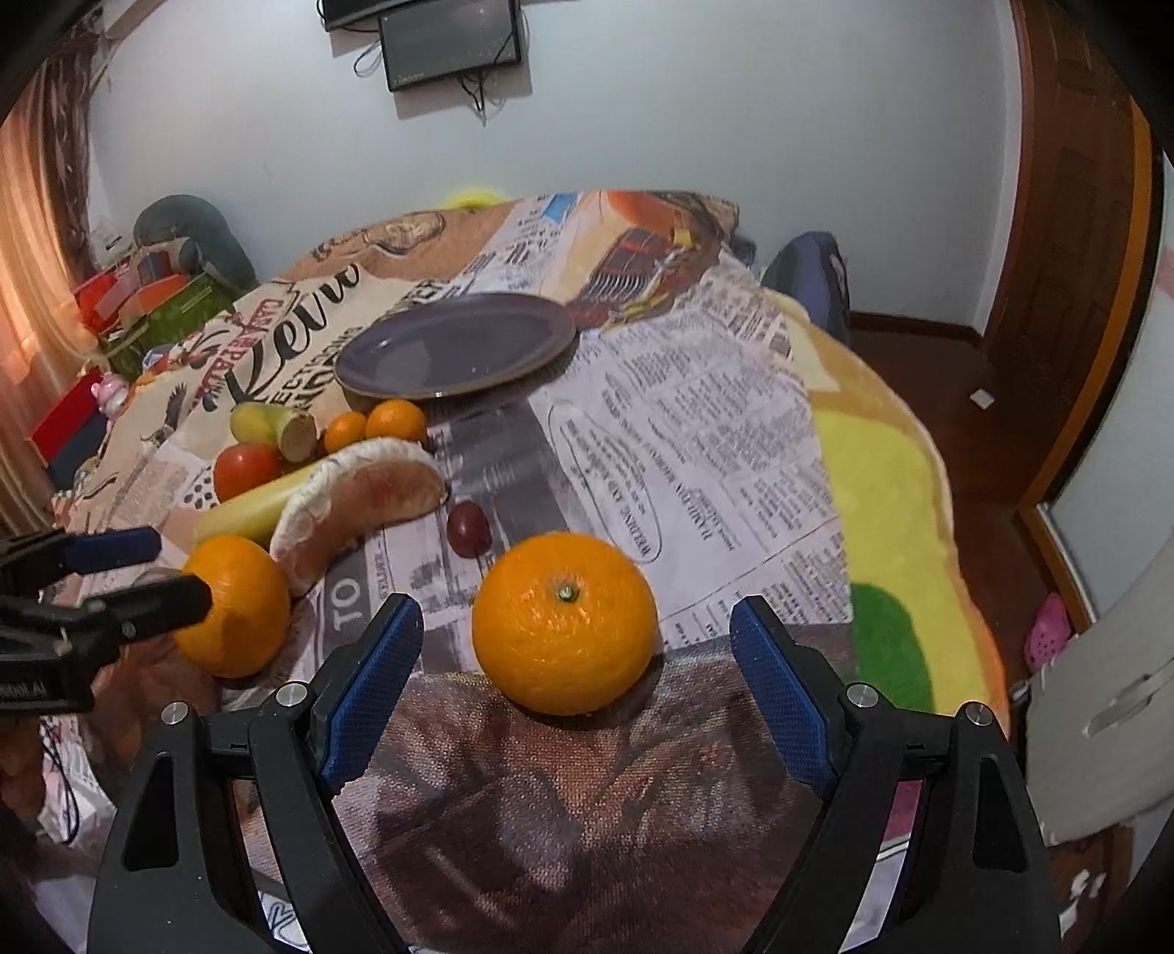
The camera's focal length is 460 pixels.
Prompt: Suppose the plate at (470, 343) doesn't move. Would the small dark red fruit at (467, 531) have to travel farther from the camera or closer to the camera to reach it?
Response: Farther

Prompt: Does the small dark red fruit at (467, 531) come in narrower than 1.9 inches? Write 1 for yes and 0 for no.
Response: 1

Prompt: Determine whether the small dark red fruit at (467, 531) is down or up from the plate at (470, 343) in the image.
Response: Down

